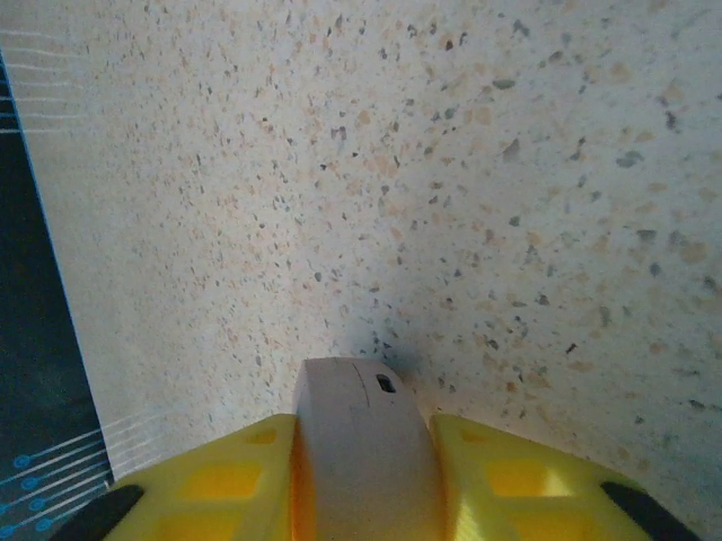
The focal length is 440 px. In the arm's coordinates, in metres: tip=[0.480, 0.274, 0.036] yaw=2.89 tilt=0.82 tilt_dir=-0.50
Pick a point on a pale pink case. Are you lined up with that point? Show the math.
Pale pink case: pixel (367, 451)
Going straight down, the gripper lands at: (439, 395)
Error right in the image ≈ 0.009 m (measured in the arm's xy plane; from this camera angle, the point appears left of the landing spot)
Error up in the image ≈ 0.008 m (measured in the arm's xy plane; from this camera angle, the point appears below the landing spot)
Image right, in the arm's axes = (cos(yaw), sin(yaw)) = (cos(2.89), sin(2.89)) = (-0.969, 0.249)
Image up, in the arm's axes = (-sin(yaw), cos(yaw)) = (-0.249, -0.969)
Move = error right · image right + error up · image up = 0.009 · (-0.969, 0.249) + 0.008 · (-0.249, -0.969) = (-0.011, -0.006) m
Target = tip + move = (0.480, 0.274) + (-0.011, -0.006) = (0.469, 0.268) m
Length of the move = √((-0.011)² + (-0.006)²) = 0.013 m
Lined up (within 0.02 m)? 0.013 < 0.02, so yes
